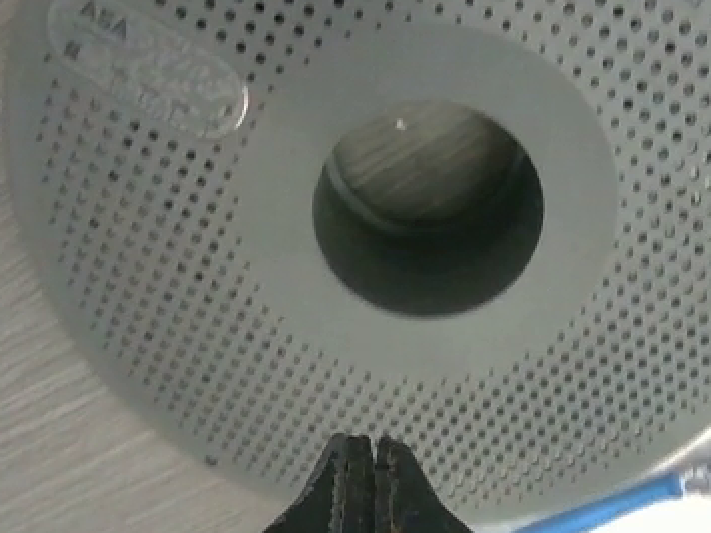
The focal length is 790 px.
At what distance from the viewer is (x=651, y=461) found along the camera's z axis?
0.21 m

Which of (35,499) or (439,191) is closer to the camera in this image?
(439,191)

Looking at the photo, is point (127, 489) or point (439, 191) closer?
point (439, 191)

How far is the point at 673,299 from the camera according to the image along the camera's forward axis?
0.20 meters

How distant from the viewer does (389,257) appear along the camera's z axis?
9.36 inches

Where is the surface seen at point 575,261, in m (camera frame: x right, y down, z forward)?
(0.054, -0.001, 0.191)

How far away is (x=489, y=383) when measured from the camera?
0.21 m

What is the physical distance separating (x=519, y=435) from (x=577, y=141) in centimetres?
8.4

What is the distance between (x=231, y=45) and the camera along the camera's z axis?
0.18 m

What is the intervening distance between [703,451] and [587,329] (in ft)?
0.30

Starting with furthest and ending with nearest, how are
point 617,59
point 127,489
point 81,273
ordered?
point 127,489 → point 81,273 → point 617,59

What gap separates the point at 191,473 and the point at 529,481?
0.500 feet

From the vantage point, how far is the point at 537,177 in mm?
186

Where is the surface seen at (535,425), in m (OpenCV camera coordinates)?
(0.050, 0.044, 0.212)

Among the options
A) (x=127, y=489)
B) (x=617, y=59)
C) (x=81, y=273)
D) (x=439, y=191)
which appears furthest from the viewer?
(x=127, y=489)

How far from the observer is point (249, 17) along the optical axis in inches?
6.84

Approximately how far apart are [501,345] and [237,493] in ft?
0.53

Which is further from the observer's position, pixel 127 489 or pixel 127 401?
pixel 127 489

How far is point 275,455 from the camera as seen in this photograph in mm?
225

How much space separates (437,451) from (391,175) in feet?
0.29

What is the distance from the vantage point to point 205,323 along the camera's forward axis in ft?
0.68

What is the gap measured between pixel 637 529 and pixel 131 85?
22.1 centimetres

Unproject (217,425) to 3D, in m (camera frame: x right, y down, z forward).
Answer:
(-0.039, 0.045, 0.221)
